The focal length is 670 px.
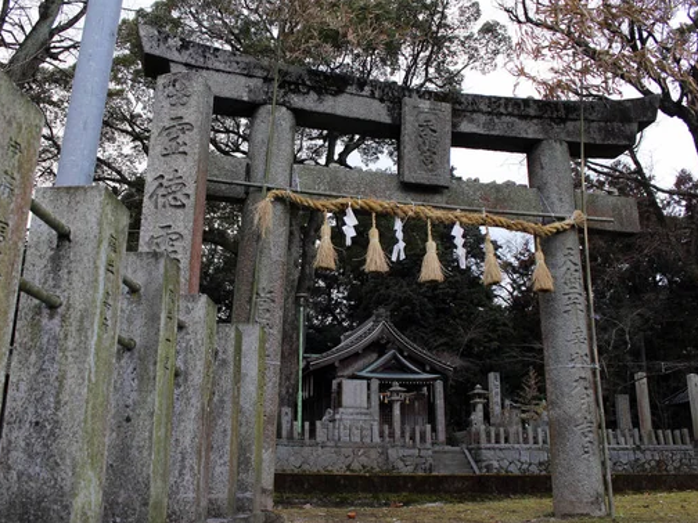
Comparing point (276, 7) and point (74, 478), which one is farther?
point (276, 7)

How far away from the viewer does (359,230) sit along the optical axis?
18.7m

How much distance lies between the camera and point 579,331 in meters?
7.13

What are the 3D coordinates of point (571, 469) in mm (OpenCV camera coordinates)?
(2228, 2091, 6787)

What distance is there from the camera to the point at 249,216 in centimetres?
636

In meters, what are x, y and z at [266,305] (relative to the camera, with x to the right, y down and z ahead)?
(-0.75, 0.40, 6.09)

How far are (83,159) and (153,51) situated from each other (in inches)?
133

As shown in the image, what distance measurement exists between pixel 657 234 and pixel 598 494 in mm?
7089

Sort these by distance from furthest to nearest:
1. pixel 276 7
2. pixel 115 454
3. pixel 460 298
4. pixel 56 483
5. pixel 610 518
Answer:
pixel 460 298, pixel 276 7, pixel 610 518, pixel 115 454, pixel 56 483

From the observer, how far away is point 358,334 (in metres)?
20.9

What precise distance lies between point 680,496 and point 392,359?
35.0ft

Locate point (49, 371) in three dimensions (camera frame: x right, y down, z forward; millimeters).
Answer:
(-937, 344, 2066)

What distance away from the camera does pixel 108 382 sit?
7.35ft

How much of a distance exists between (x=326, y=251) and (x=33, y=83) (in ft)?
30.0

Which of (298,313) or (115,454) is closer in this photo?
(115,454)

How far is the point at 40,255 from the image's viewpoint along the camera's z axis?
2192 mm

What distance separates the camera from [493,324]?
25.0 meters

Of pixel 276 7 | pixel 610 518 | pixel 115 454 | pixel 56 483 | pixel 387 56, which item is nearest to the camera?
pixel 56 483

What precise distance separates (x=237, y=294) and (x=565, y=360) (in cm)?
350

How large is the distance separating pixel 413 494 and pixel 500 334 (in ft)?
51.5

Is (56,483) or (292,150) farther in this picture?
(292,150)

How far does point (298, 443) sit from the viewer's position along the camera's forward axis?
1330 cm

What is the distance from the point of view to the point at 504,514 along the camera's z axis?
289 inches
